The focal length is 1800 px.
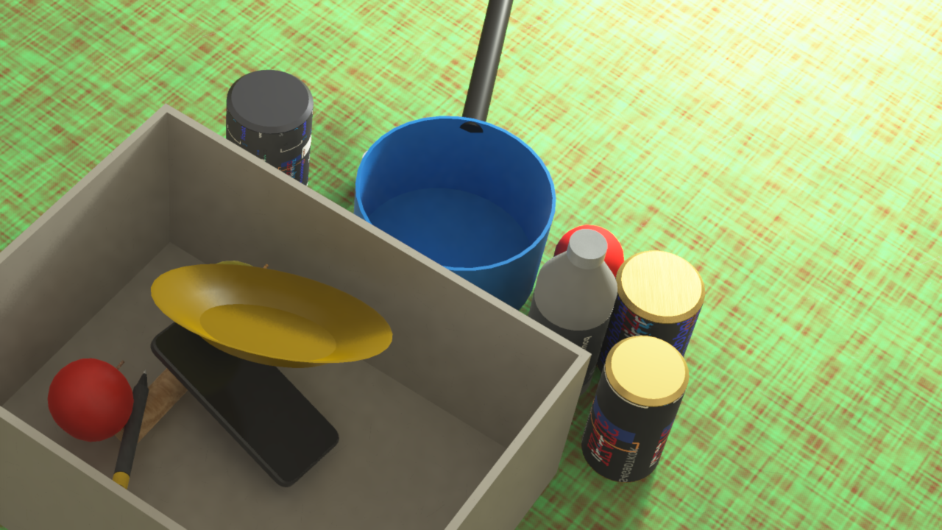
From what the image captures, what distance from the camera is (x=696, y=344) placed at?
1.57 meters

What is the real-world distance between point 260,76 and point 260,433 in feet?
1.06

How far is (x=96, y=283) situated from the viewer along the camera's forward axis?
4.864ft

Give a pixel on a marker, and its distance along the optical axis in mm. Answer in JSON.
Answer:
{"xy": [131, 433], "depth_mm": 1396}

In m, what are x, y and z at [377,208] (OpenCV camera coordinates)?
(-0.084, -0.050, 1.616)

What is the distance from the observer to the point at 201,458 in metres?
1.44

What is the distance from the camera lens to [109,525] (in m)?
1.26

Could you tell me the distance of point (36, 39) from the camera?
1.70m

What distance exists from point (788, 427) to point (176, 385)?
0.51 metres

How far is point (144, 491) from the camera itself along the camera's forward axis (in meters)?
1.42

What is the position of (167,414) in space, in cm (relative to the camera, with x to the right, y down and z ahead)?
(-24.6, 12.1, 146.0)

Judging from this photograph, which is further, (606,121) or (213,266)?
(606,121)

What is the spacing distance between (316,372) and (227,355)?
9.0 cm

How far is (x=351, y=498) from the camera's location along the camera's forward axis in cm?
143.2

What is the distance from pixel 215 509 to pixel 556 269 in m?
0.33

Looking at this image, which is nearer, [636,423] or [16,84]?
[636,423]

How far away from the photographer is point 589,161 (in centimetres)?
168.6
